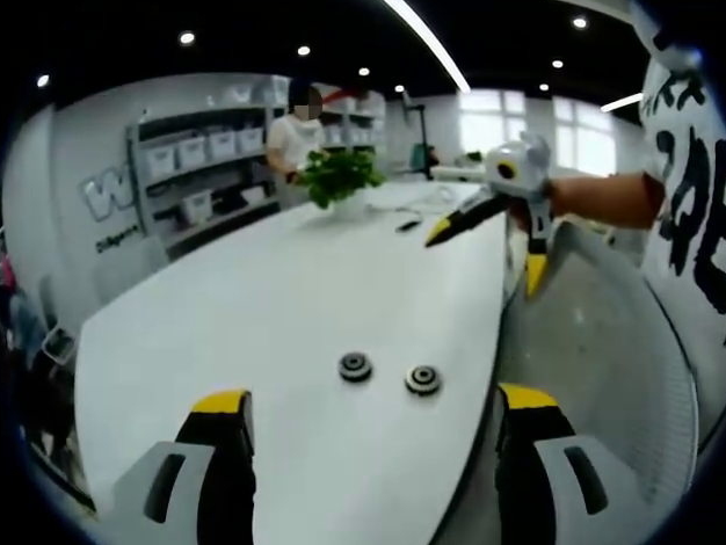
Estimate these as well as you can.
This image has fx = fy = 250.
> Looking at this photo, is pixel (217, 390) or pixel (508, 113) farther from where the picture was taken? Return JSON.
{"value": "pixel (508, 113)"}
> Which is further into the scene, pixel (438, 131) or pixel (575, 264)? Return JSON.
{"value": "pixel (438, 131)"}
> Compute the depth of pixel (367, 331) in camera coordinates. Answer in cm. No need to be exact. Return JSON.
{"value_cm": 38}
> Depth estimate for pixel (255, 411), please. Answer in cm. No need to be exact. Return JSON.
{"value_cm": 26}
